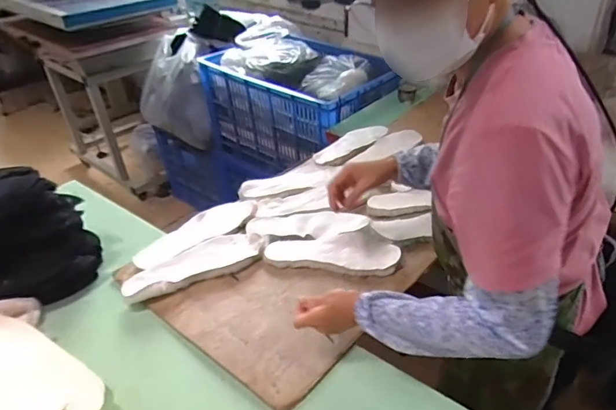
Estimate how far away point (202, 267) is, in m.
0.888
